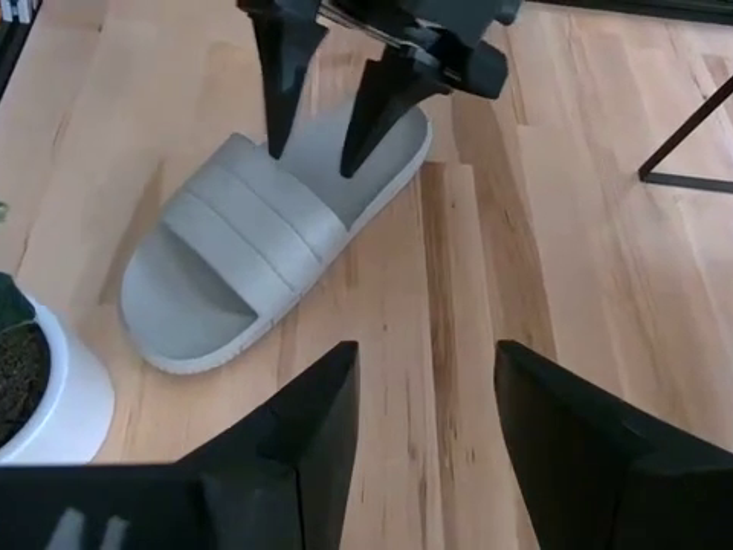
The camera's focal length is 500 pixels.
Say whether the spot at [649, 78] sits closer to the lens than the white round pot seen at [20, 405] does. no
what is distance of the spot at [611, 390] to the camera It's roughly 32.9 cm from the lens.
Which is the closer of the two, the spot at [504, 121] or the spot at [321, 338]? That would be the spot at [321, 338].
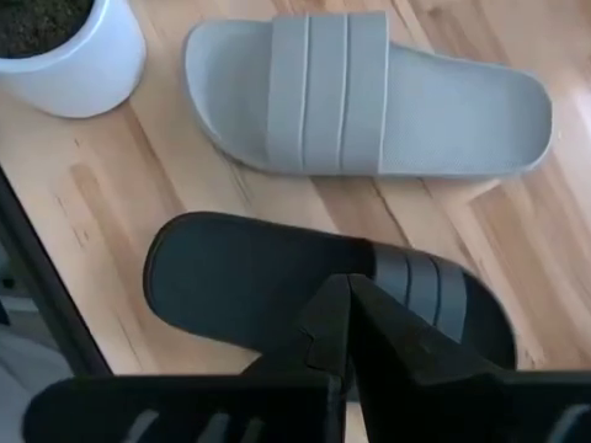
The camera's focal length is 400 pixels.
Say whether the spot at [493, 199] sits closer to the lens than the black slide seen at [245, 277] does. no
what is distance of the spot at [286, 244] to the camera It's roughly 26.2 cm from the lens.
